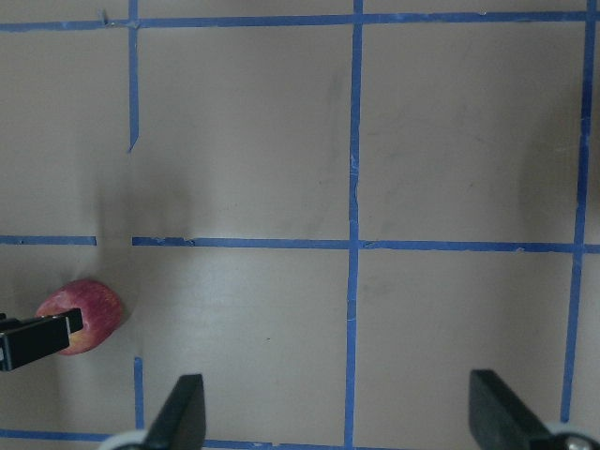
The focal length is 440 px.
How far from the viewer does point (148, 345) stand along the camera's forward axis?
502 millimetres

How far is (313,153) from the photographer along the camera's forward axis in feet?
1.534

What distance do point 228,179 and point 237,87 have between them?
99mm

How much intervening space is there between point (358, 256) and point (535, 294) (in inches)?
7.59

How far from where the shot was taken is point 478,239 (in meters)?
0.464

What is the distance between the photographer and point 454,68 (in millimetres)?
449

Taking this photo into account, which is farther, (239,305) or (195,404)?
(239,305)

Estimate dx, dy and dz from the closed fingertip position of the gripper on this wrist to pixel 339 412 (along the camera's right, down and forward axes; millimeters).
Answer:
(31, 154, 333)

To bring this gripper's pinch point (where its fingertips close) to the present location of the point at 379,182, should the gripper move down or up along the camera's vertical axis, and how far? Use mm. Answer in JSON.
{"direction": "up", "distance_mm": 103}

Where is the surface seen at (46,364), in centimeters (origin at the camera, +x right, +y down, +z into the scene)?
(-30.3, 16.5, 51.4)

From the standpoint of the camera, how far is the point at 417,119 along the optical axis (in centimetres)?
45.6

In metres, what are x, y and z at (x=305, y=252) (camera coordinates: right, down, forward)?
(0.003, 0.030, 0.478)

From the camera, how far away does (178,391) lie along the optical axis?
5.20 inches

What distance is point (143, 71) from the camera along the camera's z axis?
1.550ft

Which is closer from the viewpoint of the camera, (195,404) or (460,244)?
(195,404)

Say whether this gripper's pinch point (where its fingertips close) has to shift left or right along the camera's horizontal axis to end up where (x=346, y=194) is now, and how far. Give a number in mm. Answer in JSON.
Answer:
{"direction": "right", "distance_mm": 36}

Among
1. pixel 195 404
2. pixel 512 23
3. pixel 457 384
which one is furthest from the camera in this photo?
pixel 457 384

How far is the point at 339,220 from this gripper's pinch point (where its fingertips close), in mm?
320

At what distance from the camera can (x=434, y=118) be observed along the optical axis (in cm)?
45.5

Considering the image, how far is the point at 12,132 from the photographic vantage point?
1.607ft

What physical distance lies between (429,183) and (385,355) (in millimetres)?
195

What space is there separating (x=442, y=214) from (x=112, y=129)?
14.56 inches

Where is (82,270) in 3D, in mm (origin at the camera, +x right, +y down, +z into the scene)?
(-252, 52, 500)

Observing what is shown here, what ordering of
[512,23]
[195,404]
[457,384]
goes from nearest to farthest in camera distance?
[195,404] < [512,23] < [457,384]

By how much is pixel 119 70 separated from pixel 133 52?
2.6cm

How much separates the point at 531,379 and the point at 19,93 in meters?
0.649

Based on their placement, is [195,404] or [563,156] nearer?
[195,404]
